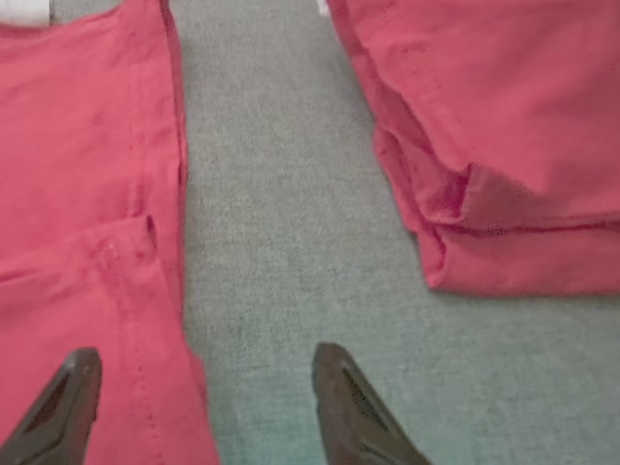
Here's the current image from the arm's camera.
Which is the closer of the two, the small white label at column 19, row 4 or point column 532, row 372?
point column 532, row 372
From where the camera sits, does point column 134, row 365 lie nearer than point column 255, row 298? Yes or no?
yes
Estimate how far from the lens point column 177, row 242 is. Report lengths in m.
0.153 meters
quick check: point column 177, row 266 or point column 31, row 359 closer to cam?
point column 31, row 359
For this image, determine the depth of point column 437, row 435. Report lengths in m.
0.142 meters
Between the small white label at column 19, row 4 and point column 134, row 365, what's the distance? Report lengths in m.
0.197 meters
